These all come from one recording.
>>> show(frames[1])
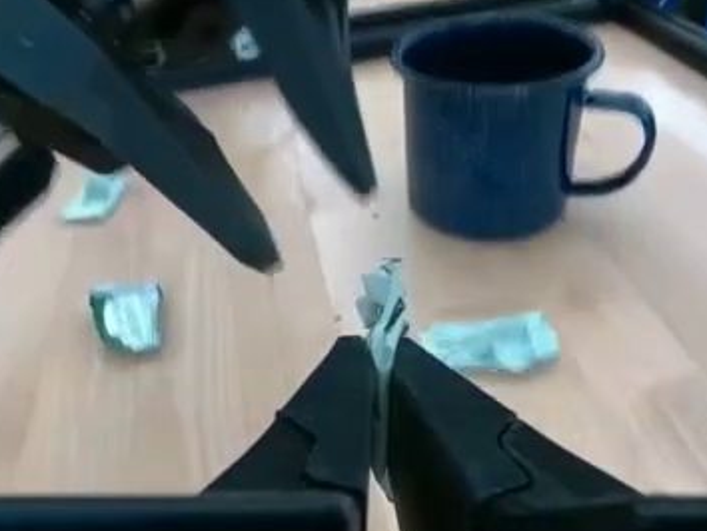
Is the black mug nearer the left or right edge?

right

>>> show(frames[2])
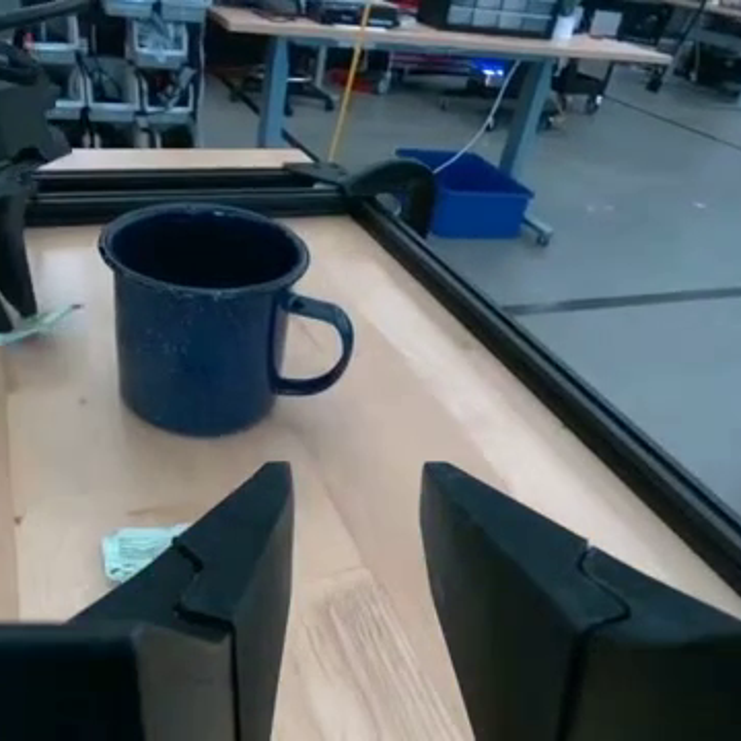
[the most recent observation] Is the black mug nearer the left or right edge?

left

